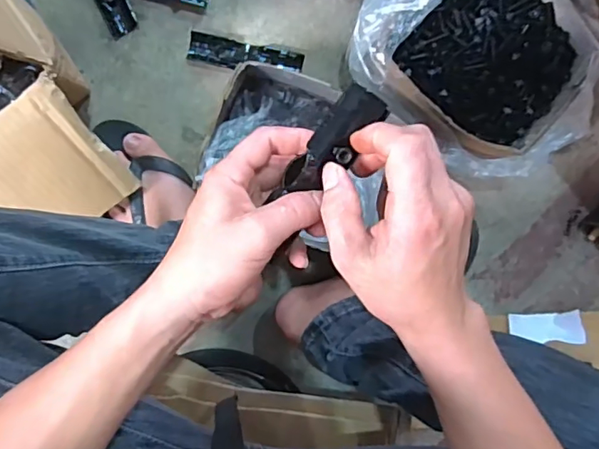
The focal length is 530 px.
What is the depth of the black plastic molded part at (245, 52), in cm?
59.3
